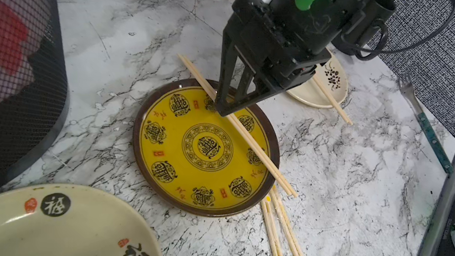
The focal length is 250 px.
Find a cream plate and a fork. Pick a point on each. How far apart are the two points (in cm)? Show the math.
Cream plate: at (1, 245), depth ≈ 16.7 cm
Fork: at (415, 104), depth ≈ 49.1 cm
Gap in the image plane ≈ 49.4 cm
Depth gap = 49.1 - 16.7 = 32.4 cm
Total distance = sqrt(gap in the image plane^2 + depth gap^2) = sqrt(49.4^2 + 32.4^2) = 59.1 cm
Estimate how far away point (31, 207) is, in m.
0.18
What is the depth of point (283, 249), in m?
0.25
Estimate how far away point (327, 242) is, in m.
0.28
